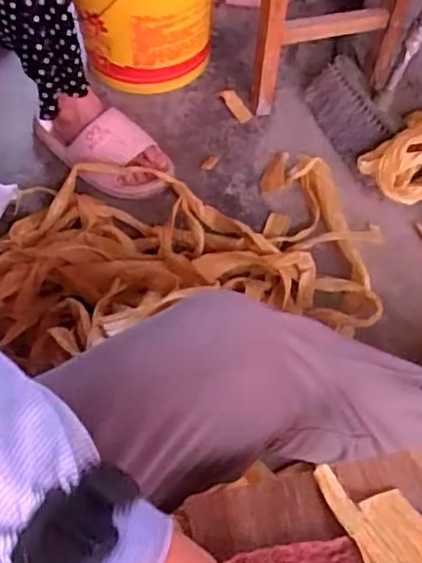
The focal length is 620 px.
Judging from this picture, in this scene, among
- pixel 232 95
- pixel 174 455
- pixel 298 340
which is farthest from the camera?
pixel 232 95

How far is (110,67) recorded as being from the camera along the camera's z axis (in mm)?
984

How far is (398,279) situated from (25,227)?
0.505m

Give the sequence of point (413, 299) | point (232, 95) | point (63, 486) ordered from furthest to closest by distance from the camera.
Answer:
point (232, 95), point (413, 299), point (63, 486)

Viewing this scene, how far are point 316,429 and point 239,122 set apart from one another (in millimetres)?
614

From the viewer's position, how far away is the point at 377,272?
0.828 m

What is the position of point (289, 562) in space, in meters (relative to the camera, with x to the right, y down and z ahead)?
(0.042, 0.152, 0.352)

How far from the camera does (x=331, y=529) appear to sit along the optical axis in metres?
0.370

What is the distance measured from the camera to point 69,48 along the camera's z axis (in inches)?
29.39

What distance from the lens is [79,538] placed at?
253mm

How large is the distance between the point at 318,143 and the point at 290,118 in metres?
0.084

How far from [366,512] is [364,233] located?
0.537 m

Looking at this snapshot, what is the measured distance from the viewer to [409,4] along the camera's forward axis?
867 mm

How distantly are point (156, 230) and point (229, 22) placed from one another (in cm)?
54.1

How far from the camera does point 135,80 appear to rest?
3.274ft

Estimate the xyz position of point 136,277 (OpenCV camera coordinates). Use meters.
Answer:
(-0.091, -0.006, 0.749)

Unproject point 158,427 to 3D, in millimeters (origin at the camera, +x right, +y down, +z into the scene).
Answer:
(-33, 90, 395)

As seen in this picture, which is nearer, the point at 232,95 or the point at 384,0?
the point at 384,0

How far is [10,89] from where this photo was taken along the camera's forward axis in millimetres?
990

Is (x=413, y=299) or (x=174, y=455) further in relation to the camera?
(x=413, y=299)

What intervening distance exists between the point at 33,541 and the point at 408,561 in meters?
0.206

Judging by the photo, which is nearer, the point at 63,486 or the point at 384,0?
the point at 63,486

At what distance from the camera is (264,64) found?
3.011 ft
